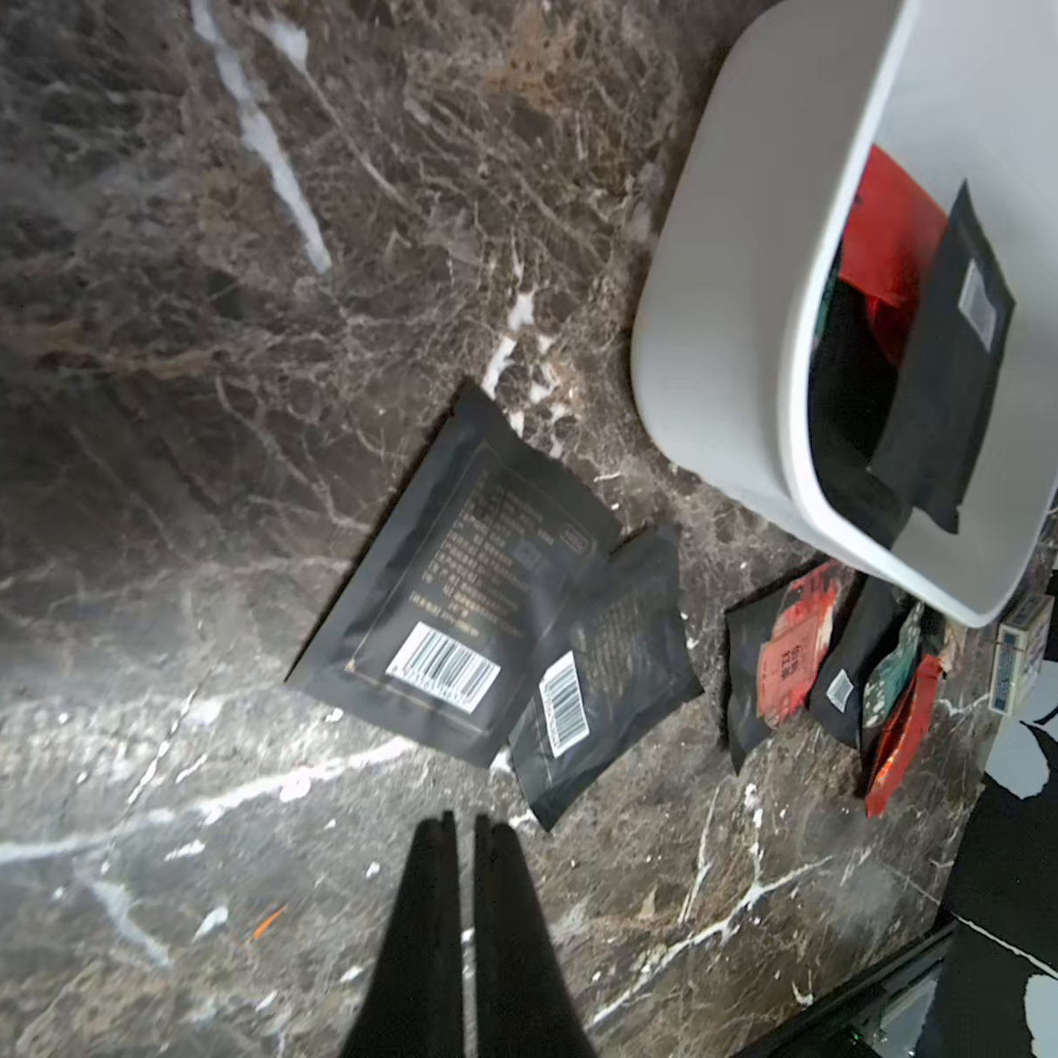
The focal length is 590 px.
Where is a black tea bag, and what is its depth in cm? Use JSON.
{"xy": [495, 534], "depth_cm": 17.5}
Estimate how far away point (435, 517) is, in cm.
16.2
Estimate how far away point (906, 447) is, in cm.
21.8
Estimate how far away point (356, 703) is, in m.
0.163
